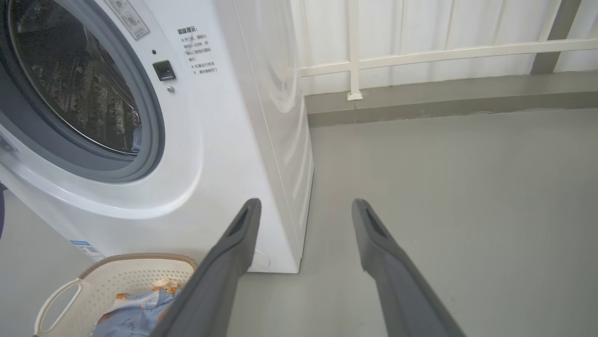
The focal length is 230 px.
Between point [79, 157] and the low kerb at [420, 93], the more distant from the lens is the low kerb at [420, 93].
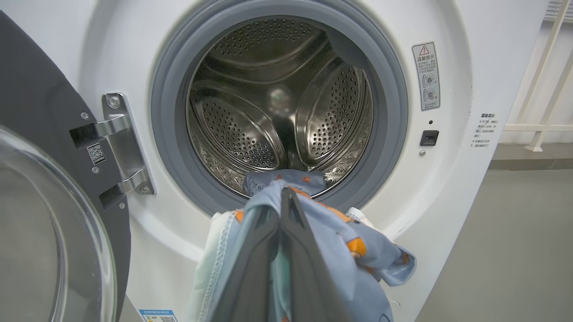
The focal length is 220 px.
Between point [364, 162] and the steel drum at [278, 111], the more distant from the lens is the steel drum at [278, 111].
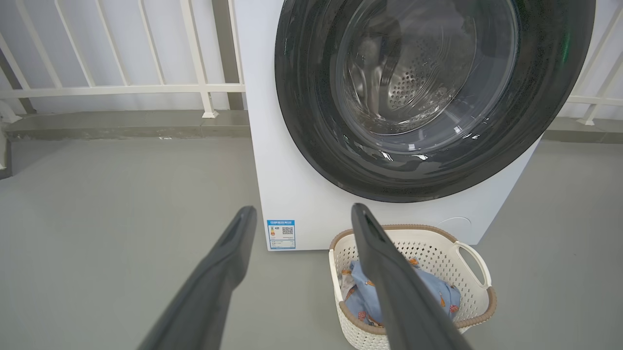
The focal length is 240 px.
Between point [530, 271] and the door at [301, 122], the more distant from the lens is point [530, 271].
